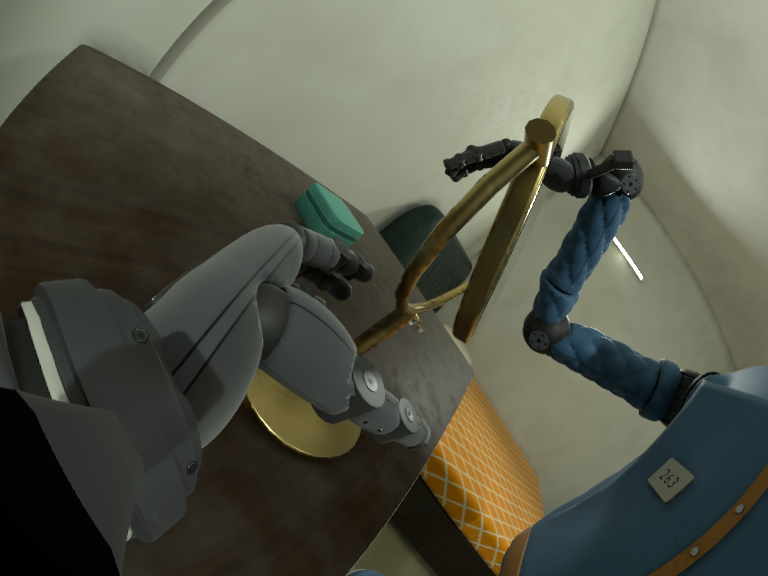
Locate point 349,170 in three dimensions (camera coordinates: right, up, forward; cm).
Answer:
(-10.2, 34.6, 80.4)

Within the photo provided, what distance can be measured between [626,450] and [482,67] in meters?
3.026

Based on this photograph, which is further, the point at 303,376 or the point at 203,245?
the point at 203,245

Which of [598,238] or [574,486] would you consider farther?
[574,486]

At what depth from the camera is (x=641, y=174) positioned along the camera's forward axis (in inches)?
10.21

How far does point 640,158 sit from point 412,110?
223.4cm

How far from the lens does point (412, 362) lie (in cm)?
42.6

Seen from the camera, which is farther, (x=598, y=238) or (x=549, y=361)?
(x=549, y=361)

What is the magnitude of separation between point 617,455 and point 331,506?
298.6cm

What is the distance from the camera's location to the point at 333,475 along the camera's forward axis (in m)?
0.166

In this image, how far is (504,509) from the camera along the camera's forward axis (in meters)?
1.039

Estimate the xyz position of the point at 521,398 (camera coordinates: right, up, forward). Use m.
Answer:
(1.172, -0.942, 2.165)

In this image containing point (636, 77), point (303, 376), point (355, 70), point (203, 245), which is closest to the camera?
point (303, 376)

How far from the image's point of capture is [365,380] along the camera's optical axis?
105 mm

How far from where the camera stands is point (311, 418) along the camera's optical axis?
17.3cm

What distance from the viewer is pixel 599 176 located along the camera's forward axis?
11.30 inches

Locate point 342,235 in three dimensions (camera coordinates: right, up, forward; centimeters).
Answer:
(-6.5, 8.2, 44.6)

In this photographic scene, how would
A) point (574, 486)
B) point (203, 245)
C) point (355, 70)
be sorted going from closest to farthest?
point (203, 245) → point (355, 70) → point (574, 486)

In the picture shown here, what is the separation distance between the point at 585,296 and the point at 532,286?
1.610ft

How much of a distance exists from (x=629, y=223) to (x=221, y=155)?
2908mm

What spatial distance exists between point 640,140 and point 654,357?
1.807 m

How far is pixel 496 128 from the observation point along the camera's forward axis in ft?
3.219

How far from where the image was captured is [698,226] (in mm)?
1255
